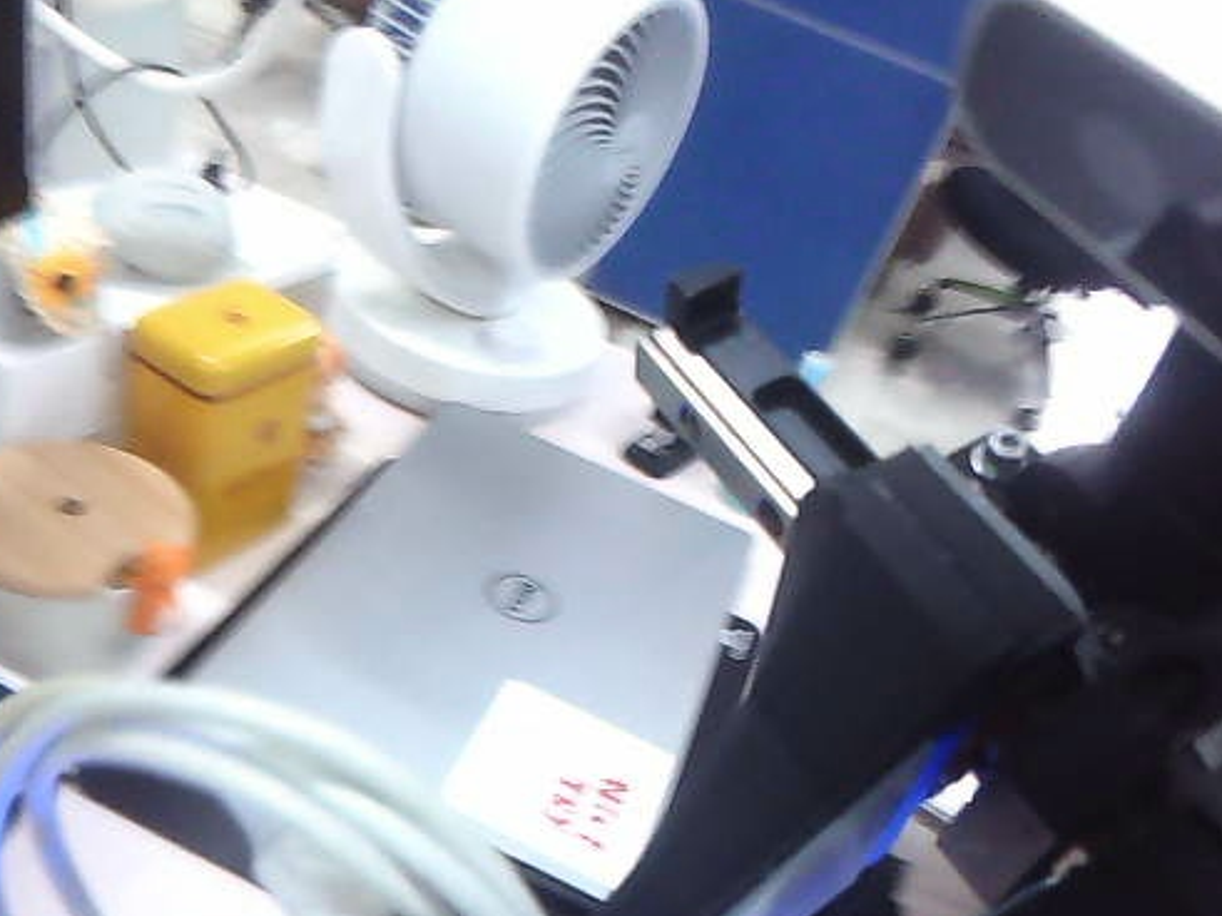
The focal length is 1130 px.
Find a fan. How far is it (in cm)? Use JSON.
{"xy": [506, 115], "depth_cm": 63.8}
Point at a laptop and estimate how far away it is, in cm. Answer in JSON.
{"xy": [506, 618], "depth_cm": 61.8}
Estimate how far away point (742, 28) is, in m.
1.91
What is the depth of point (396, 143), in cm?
68.6
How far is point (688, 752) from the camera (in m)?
0.59
